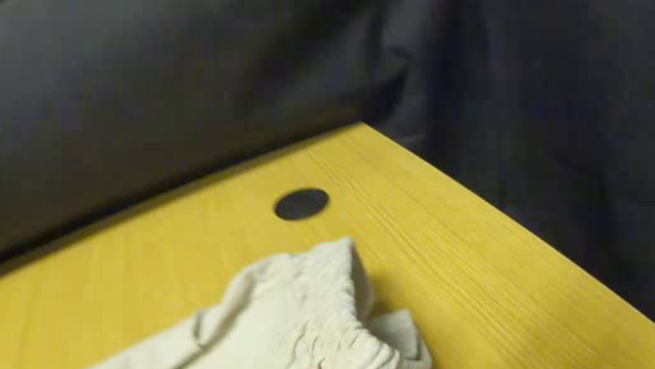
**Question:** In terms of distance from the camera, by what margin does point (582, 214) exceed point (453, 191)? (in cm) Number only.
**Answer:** 22.4

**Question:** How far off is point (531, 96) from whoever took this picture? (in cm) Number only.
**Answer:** 62.6

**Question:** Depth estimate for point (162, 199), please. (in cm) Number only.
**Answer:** 46.6

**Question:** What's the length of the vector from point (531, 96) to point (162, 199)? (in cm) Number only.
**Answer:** 60.7

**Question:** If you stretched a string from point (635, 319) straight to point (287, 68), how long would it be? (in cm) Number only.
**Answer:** 45.3

